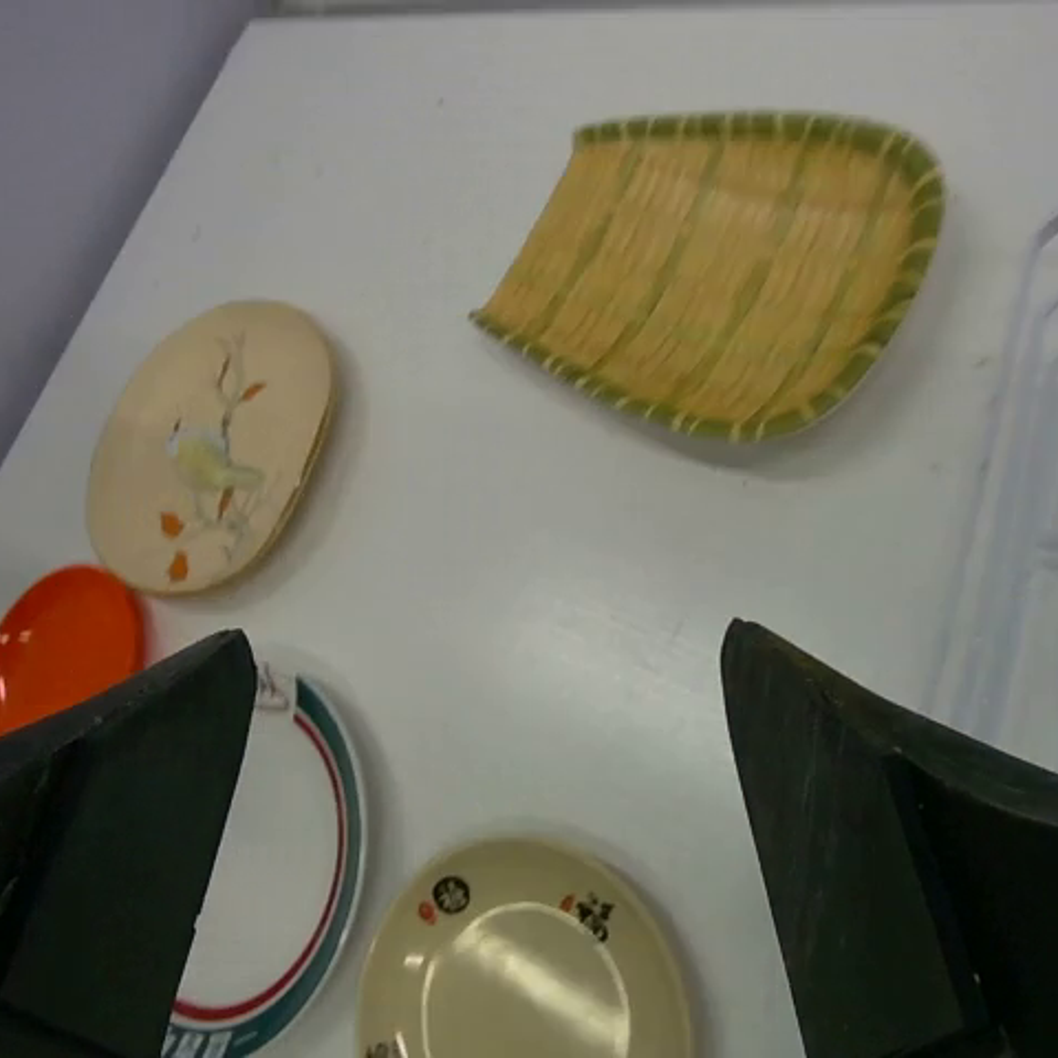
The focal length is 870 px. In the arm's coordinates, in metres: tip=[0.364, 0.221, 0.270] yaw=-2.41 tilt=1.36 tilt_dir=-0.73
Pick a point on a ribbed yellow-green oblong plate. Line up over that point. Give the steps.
Ribbed yellow-green oblong plate: pixel (717, 274)
Going straight down, the gripper lands at: (772, 823)
Error right in the image ~ 0.012 m (as if seen from straight overhead; perspective puts the point's pixel left of the landing spot)
Error up in the image ~ 0.253 m
Image right, in the arm's axes = (cos(yaw), sin(yaw)) = (cos(-2.41), sin(-2.41)) = (-0.744, -0.668)
Image up, in the arm's axes = (-sin(yaw), cos(yaw)) = (0.668, -0.744)
Move = error right * image right + error up * image up = 0.012 * (-0.744, -0.668) + 0.253 * (0.668, -0.744) = (0.160, -0.196) m
Target = tip + move = (0.364, 0.221) + (0.160, -0.196) = (0.524, 0.025) m
Distance to move = sqrt(0.160**2 + (-0.196)**2) = 0.253 m
Lined up already (within 0.02 m)? 0.253 >= 0.02, so no
